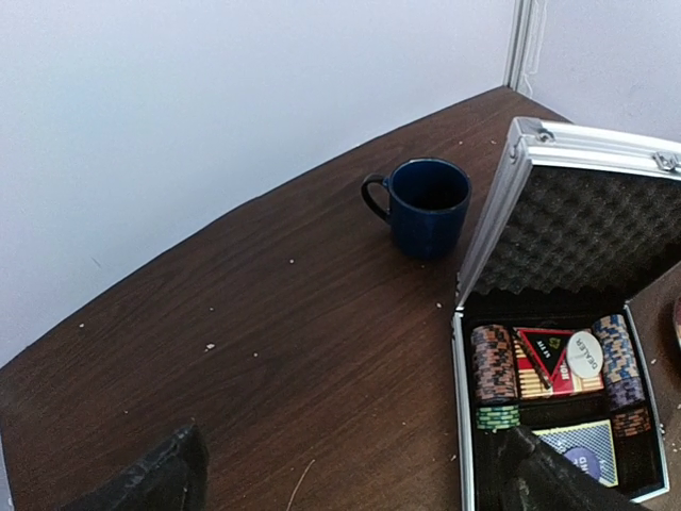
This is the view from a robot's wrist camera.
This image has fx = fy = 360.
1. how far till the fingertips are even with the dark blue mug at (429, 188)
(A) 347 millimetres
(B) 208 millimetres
(A)
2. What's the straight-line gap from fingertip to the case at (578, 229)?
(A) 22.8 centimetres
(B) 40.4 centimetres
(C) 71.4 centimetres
(A)
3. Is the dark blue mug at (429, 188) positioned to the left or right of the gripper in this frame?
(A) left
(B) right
(B)
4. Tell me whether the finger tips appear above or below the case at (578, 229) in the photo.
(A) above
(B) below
(B)
